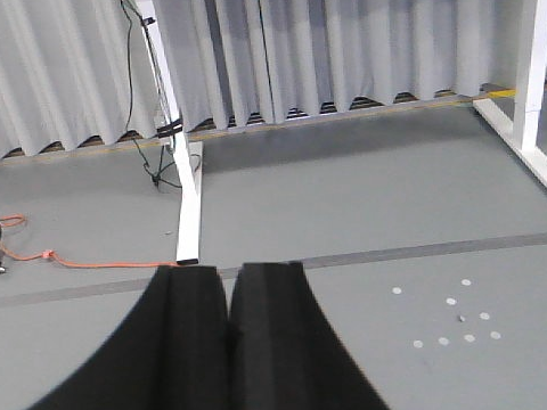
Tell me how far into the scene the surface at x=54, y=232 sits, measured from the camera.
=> About 1.73 m
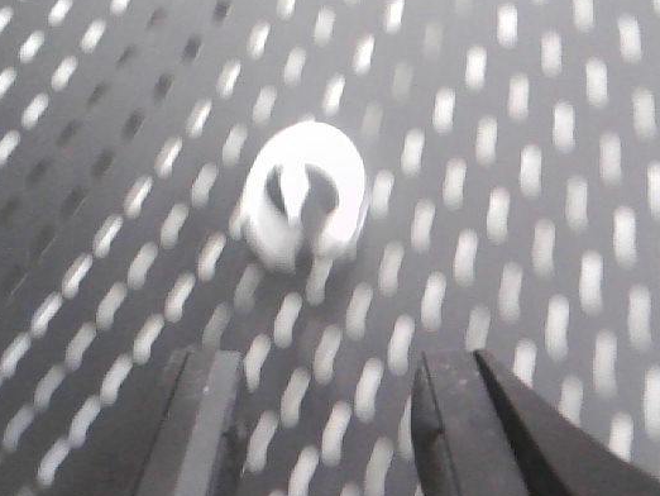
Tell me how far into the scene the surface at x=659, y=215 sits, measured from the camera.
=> About 0.18 m
